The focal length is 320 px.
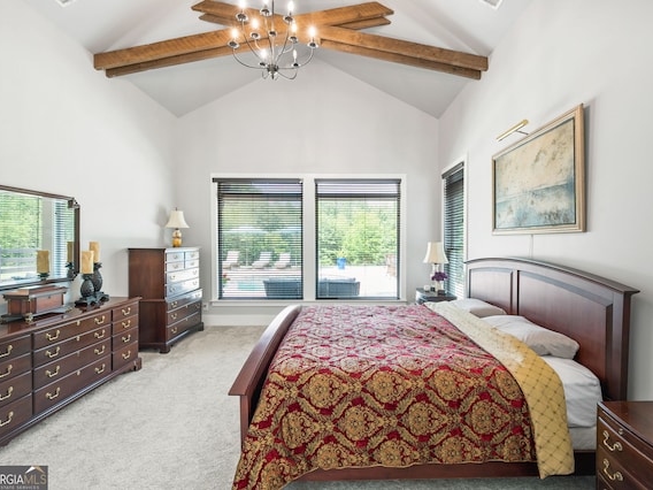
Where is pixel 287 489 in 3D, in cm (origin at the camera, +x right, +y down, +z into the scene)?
(-20, 131, 172)

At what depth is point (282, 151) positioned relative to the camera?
4.91 m

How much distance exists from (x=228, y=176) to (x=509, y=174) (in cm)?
386

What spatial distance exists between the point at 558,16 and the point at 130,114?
4492 mm

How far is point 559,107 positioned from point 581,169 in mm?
552

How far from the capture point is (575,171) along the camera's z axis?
1947 mm

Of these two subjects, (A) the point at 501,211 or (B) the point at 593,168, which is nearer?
(B) the point at 593,168

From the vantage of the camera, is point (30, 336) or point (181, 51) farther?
point (181, 51)

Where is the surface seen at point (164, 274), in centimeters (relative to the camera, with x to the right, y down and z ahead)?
(-194, 35, 395)

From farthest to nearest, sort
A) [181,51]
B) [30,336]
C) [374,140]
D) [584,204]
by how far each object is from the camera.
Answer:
[374,140]
[181,51]
[30,336]
[584,204]

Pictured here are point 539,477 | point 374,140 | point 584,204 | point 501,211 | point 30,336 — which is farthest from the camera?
point 374,140

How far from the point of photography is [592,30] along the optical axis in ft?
6.09

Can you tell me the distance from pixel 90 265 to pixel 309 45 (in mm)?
2799

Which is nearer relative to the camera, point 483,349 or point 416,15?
point 483,349

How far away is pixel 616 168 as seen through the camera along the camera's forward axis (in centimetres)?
168

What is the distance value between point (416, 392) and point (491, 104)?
2.96 metres

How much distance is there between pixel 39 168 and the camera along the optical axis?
2881mm

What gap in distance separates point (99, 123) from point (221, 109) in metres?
1.79

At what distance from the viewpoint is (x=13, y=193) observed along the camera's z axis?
104 inches

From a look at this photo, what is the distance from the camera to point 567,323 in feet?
6.36

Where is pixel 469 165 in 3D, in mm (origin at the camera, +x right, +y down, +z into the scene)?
(1696, -943, 3667)

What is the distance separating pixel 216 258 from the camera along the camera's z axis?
198 inches

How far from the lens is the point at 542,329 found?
1955mm
